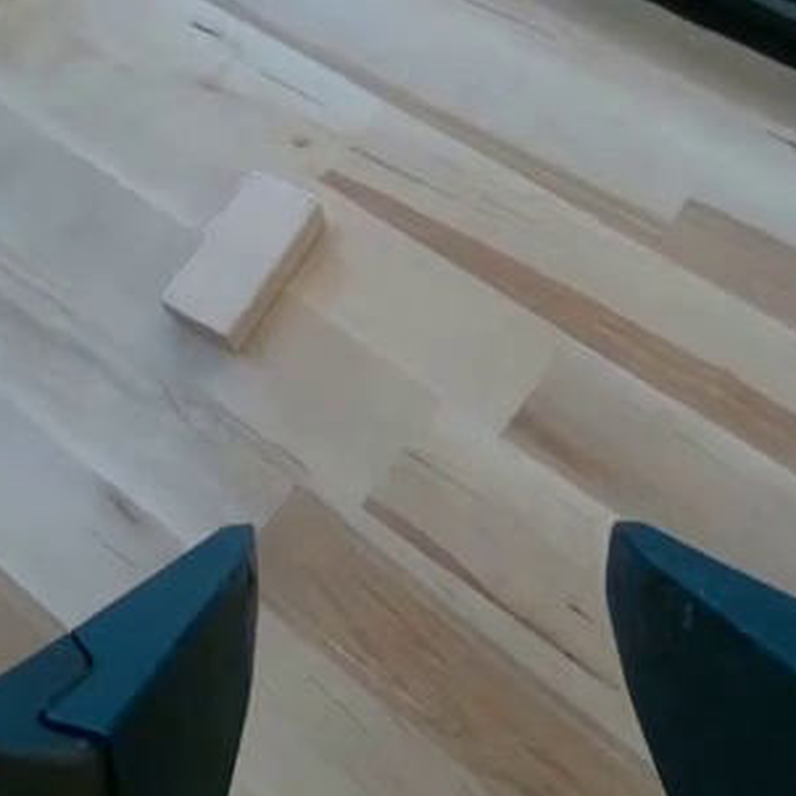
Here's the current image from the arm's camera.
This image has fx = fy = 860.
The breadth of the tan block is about 3 cm.
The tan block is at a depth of 30 cm.
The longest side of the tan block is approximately 6 cm.
